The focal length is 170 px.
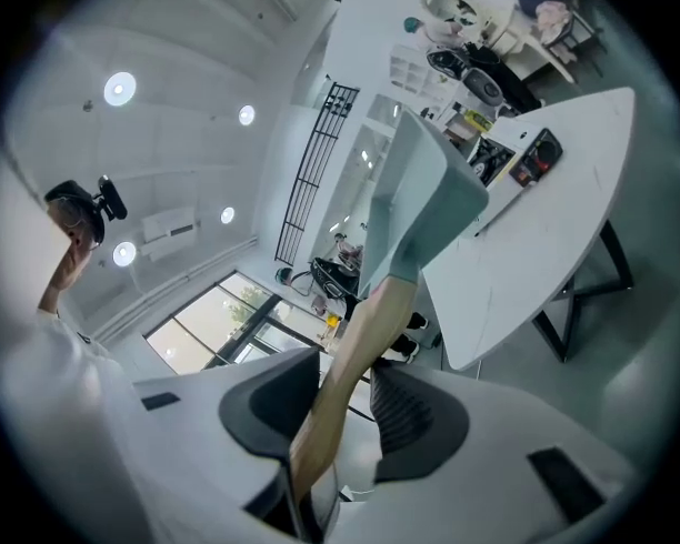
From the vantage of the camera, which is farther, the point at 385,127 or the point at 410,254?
the point at 385,127

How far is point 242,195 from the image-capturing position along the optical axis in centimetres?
471.0

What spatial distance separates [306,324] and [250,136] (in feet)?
18.903

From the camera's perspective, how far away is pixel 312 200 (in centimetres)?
508.0

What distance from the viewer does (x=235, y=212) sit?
4.779 m

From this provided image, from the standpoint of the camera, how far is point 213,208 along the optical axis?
3.929 meters

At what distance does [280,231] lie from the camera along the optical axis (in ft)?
19.090

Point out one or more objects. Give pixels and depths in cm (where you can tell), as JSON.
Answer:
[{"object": "handle", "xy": [345, 371], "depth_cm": 8.6}, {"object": "pan", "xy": [417, 199]}]

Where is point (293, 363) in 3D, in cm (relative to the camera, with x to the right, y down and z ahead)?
(-2.3, 4.5, 7.5)

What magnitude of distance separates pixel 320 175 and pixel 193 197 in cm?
354.0

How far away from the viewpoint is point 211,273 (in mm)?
4672

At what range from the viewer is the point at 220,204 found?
410.3cm

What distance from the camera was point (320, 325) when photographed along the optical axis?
4.983 metres

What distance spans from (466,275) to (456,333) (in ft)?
0.530

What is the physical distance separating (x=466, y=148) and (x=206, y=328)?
732.4 cm

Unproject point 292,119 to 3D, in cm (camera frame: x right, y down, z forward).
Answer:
(-146.2, -462.4, 392.7)

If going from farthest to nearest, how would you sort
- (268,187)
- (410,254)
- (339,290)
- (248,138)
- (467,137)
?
(268,187) > (248,138) > (467,137) > (339,290) > (410,254)

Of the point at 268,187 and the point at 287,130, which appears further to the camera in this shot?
the point at 268,187
